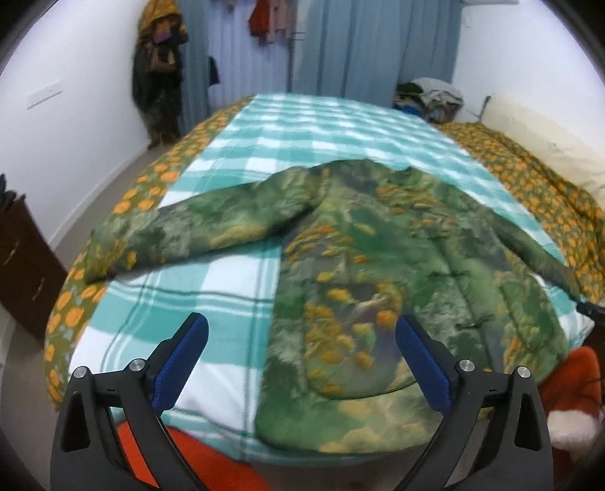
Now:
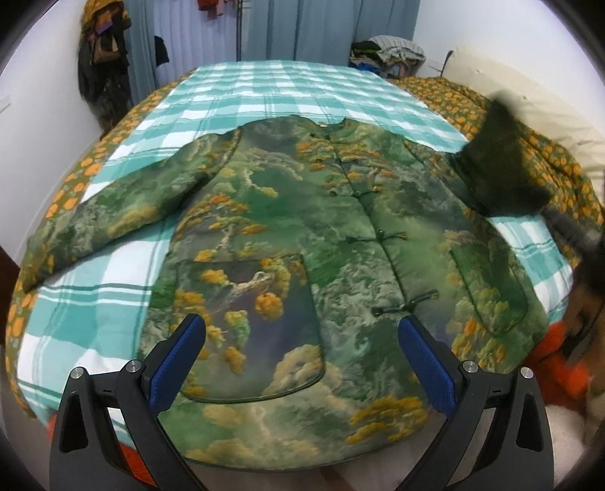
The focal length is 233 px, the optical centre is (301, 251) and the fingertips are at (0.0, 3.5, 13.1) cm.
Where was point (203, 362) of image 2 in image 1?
[338, 365]
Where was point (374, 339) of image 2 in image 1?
[458, 347]
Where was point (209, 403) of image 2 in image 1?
[344, 399]
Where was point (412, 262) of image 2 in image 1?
[476, 294]
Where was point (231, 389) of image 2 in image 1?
[363, 386]
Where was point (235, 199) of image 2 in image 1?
[340, 231]
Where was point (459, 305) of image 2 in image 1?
[507, 327]
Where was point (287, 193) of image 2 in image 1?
[381, 232]
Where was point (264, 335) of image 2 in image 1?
[386, 343]
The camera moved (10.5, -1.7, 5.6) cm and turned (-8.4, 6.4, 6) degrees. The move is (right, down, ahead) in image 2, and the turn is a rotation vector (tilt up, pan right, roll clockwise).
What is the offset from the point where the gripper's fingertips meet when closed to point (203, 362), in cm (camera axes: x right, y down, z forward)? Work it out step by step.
Match in image 1: (338, 365)
Lens distortion: too large to triangulate
Depth by eye: about 17.0 cm
Right of the camera: about -8.3 cm
Down from the camera: about 9.5 cm
From the fingertips = (right, down, depth) - fingertips = (-8.3, 9.5, 17.0) - (0.0, 3.5, 13.1) = (-8.3, 6.0, 3.9) cm
Is that point where the fingertips would close? no
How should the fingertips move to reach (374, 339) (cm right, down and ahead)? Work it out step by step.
Match in image 1: (458, 347)
Lens distortion: too large to triangulate
Depth by eye: about 18.8 cm
Right of the camera: about 6.4 cm
Down from the camera: about 7.8 cm
From the fingertips = (right, down, depth) - fingertips = (6.4, 7.8, 18.8) - (0.0, 3.5, 13.1) = (6.4, 4.3, 5.7) cm
Is that point where the fingertips would close? no
